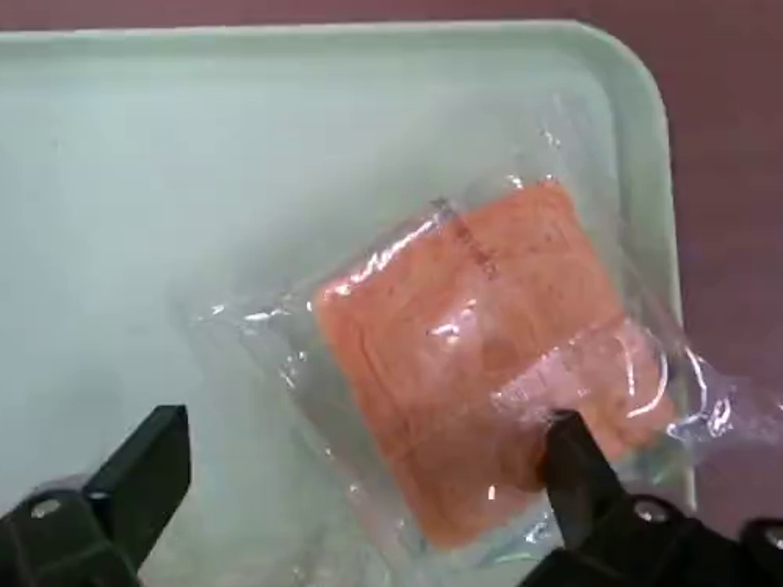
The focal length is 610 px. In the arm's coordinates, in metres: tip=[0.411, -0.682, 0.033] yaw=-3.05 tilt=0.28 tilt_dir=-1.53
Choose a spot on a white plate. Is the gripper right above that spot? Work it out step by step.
White plate: pixel (85, 171)
Going straight down, the gripper lands at: (371, 417)
Offset right in the image ~ -0.099 m
Offset up in the image ~ 0.073 m
Image right, in the arm's axes = (cos(yaw), sin(yaw)) = (cos(-3.05), sin(-3.05)) = (-0.996, -0.091)
Image up, in the arm's axes = (-sin(yaw), cos(yaw)) = (0.091, -0.996)
Move = offset right * image right + offset up * image up = -0.099 * (-0.996, -0.091) + 0.073 * (0.091, -0.996) = (0.105, -0.064) m
New position = tip + move = (0.411, -0.682) + (0.105, -0.064) = (0.516, -0.746) m
Distance to move = sqrt(0.105**2 + (-0.064)**2) = 0.123 m
Lined up (within 0.02 m)? 0.123 >= 0.02, so no
